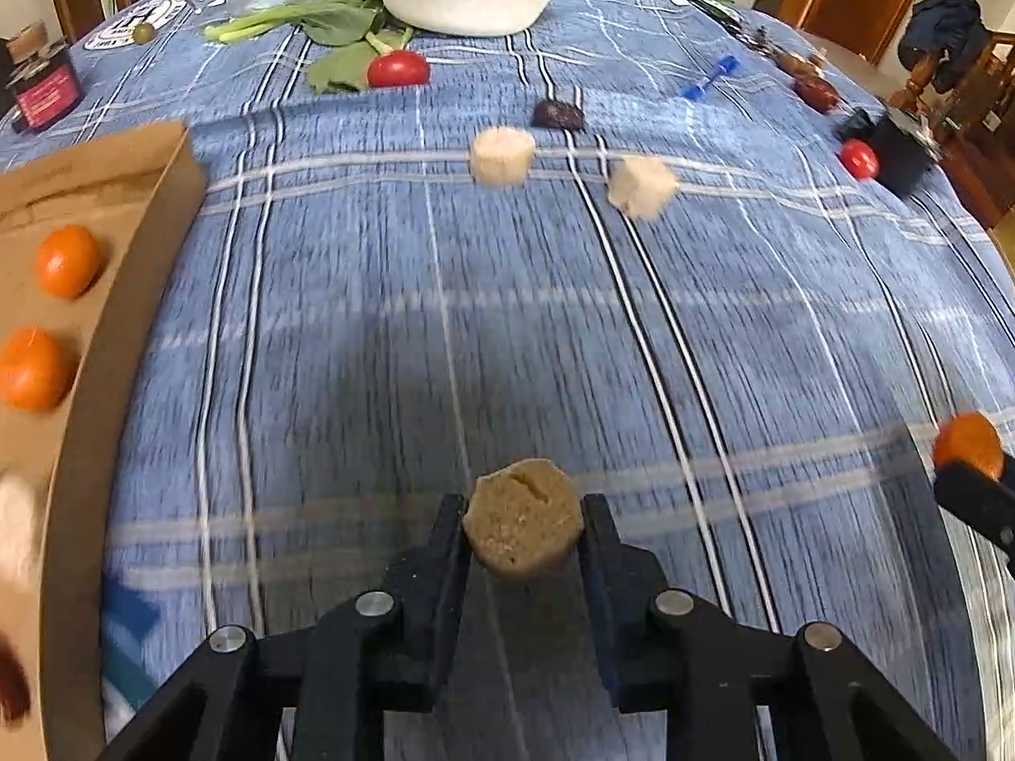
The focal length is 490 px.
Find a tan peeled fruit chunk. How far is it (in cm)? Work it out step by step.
Location: (523, 527)
Edge pixels: (469, 543), (578, 496)
Span in the image = sqrt((578 - 469)^2 + (543 - 496)^2) = 119 px
Real span: about 2.5 cm
Depth = focal length * real span / span in the image = 490 * 2.5 / 119 = 10.3 cm
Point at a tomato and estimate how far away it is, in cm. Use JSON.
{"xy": [399, 70], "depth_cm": 21.3}
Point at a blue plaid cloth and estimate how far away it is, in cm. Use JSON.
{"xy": [383, 337], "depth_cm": 15.9}
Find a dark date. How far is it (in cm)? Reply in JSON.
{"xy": [557, 114], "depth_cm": 22.1}
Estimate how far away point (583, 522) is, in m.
0.100
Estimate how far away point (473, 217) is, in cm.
19.1
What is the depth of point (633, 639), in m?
0.068
